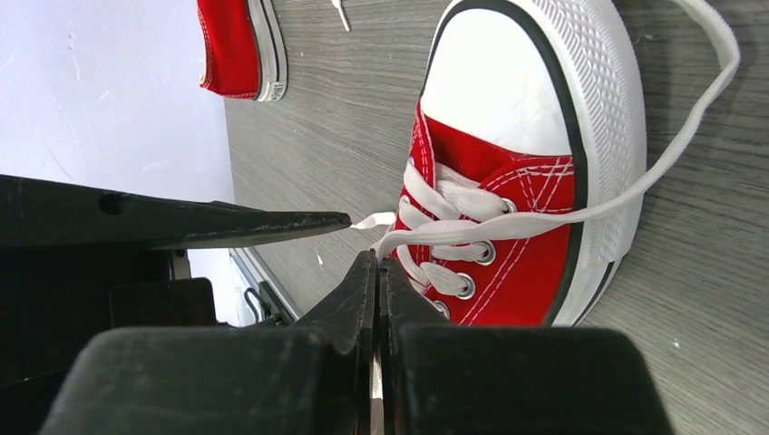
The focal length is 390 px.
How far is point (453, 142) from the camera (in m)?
0.142
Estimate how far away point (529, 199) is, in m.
0.124
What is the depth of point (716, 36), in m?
0.109
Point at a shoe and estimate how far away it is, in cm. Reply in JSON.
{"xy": [247, 65], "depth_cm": 33.7}
